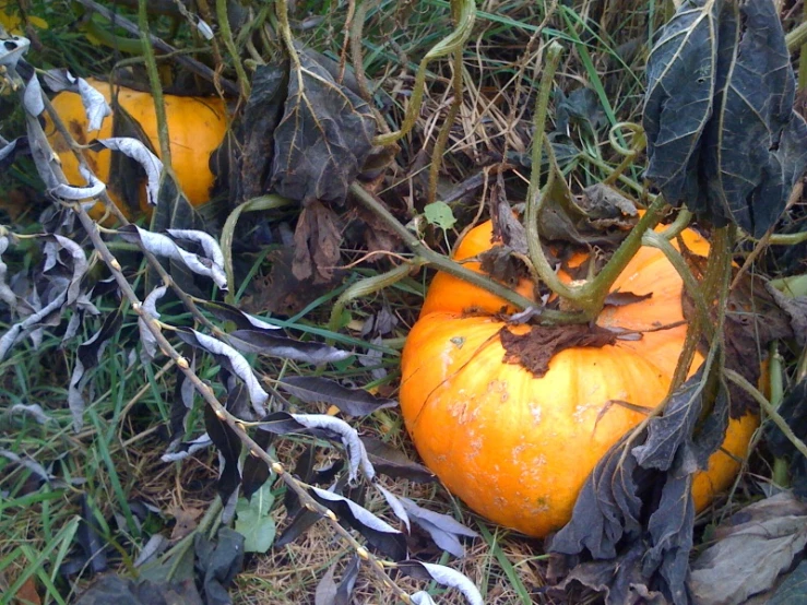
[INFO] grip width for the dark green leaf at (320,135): 0.1 metres.
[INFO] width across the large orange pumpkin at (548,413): 0.3 metres.
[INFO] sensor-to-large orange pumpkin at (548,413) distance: 1.2 metres.
